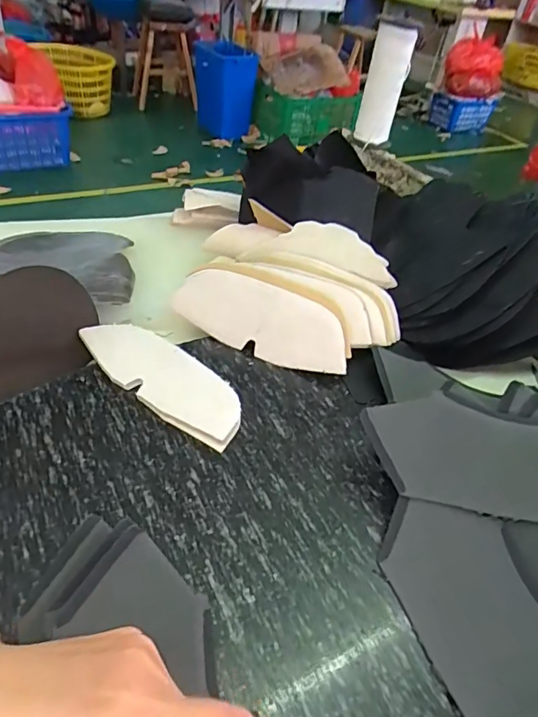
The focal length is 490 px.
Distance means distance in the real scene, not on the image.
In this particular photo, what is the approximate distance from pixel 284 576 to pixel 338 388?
0.566 ft

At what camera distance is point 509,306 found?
17.24 inches

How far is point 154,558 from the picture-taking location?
0.885 feet

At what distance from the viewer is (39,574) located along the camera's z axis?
0.28m

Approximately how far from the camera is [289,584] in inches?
11.44

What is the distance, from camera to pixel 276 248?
1.667 feet

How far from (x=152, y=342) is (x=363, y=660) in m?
0.29

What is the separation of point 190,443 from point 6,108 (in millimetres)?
2556

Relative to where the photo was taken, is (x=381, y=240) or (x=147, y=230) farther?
(x=147, y=230)

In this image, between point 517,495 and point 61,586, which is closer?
point 61,586

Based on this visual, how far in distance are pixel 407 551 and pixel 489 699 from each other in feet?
0.27

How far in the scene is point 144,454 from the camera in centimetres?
34.7

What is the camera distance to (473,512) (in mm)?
304

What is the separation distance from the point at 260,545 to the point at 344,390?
160 millimetres

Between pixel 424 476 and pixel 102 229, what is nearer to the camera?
pixel 424 476

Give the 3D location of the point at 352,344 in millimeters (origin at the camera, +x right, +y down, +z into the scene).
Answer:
(74, -12, 432)

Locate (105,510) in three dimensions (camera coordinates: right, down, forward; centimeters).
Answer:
(-10.4, 9.7, 31.2)

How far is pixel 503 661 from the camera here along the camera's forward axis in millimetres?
253

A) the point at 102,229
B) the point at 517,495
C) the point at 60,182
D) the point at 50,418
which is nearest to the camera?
the point at 517,495

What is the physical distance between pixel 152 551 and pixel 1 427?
0.16m

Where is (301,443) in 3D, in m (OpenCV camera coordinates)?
(0.025, 0.065, 0.372)

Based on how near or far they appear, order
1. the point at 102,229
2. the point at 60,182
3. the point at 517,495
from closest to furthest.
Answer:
the point at 517,495 → the point at 102,229 → the point at 60,182

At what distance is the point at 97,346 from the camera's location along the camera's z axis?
16.72 inches
